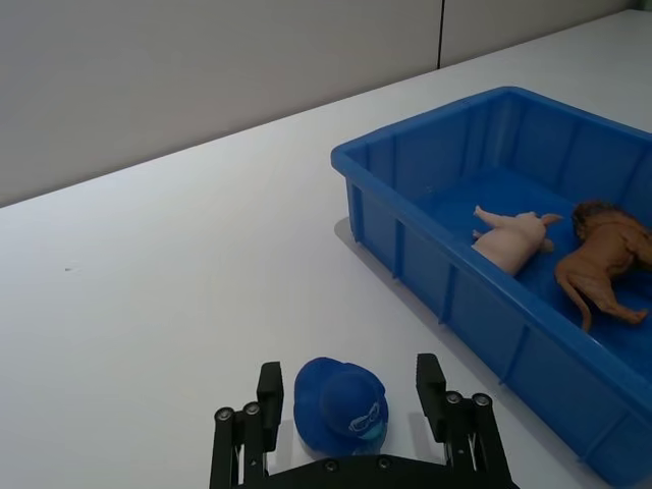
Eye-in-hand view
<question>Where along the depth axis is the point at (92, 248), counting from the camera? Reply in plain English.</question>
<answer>31.5 cm from the camera.</answer>
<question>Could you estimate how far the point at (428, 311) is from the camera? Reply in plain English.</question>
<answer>Its depth is about 24.8 cm.</answer>
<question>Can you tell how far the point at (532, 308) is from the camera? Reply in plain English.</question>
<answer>Around 15.6 cm.</answer>
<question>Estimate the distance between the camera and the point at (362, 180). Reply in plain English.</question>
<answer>23.2 cm.</answer>
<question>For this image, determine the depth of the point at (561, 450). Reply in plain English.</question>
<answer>It's about 18.3 cm away.</answer>
